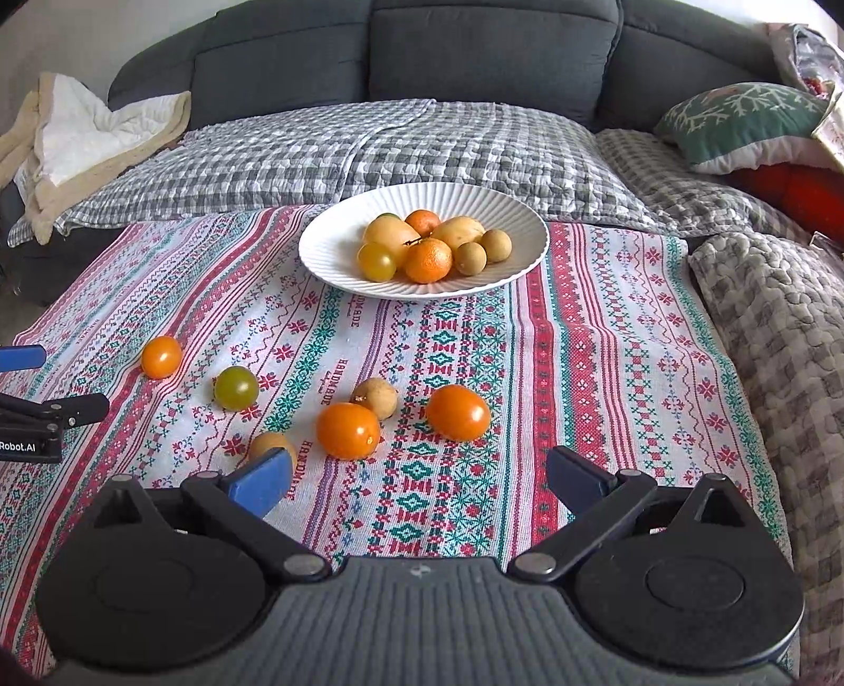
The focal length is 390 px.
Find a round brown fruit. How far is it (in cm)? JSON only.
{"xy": [470, 258], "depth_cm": 28.2}
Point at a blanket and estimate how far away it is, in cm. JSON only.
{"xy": [599, 353], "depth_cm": 24.5}
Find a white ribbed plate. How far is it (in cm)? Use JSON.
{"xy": [329, 244], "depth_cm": 32.8}
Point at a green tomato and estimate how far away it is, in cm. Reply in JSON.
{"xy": [236, 389], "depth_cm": 22.4}
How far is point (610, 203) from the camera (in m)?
0.353
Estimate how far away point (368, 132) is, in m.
0.466
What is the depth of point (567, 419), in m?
0.216
